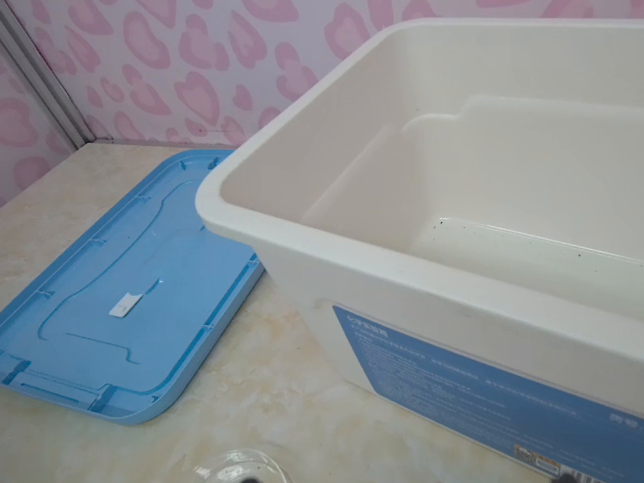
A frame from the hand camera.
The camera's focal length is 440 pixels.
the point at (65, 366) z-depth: 0.434 metres.
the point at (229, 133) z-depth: 0.702 metres.
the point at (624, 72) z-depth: 0.258 metres.
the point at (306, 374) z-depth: 0.353 metres.
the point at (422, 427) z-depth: 0.291 metres.
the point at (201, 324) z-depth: 0.420 metres.
